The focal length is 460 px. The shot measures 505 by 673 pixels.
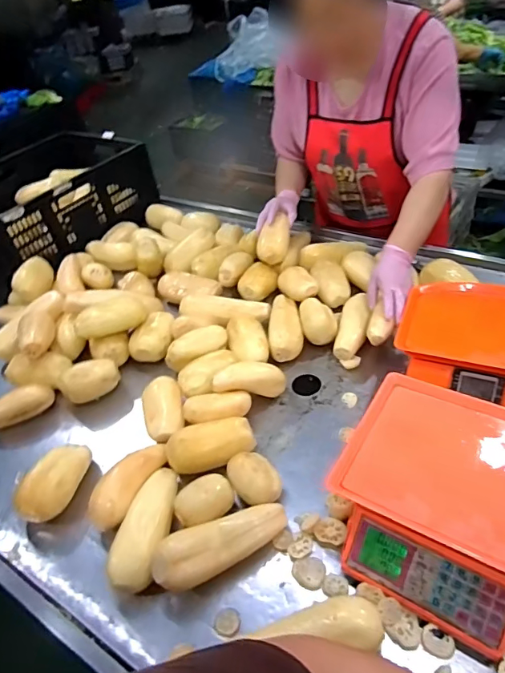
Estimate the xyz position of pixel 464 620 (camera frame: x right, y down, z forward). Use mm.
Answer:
(246, 329, 510)

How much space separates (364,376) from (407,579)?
38.8cm

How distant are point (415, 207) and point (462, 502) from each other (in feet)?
2.061

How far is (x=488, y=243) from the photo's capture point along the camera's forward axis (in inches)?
101.42

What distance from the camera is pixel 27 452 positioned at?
34.07 inches

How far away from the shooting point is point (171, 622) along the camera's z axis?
0.604 meters

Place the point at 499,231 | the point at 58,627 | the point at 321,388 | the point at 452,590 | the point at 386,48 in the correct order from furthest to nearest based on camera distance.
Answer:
1. the point at 499,231
2. the point at 386,48
3. the point at 321,388
4. the point at 58,627
5. the point at 452,590

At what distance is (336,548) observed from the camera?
635 millimetres

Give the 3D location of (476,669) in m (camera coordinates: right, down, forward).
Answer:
(0.258, 0.383, 0.506)

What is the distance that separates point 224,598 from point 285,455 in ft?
0.783

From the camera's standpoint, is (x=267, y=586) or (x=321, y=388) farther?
(x=321, y=388)

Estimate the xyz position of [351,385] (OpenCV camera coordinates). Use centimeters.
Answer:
(19.0, 9.5, 85.6)

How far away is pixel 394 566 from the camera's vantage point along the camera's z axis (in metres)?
0.559

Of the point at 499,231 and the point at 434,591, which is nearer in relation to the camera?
the point at 434,591

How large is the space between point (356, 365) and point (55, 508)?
57.3 centimetres

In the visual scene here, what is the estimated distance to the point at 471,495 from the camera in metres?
0.554

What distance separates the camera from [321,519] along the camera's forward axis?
656 mm

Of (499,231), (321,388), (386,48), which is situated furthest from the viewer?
(499,231)

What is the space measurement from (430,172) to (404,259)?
20.6cm

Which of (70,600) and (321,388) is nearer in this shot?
(70,600)

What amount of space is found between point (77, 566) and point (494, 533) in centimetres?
58.5

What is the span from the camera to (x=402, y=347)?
0.763m

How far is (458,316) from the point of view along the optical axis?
2.697 ft
